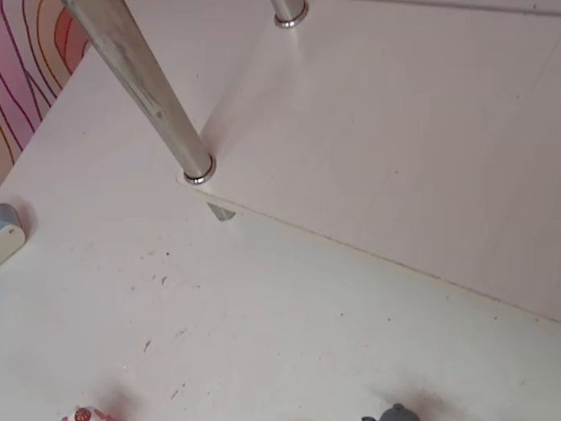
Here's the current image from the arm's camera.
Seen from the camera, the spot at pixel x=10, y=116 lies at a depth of 0.718 meters.
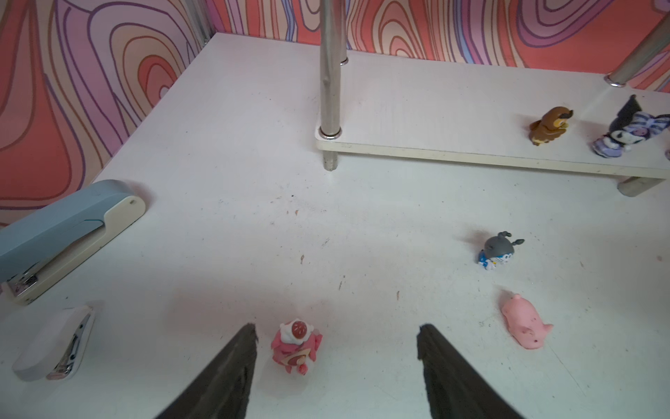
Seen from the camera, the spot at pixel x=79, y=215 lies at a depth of 0.260 meters.
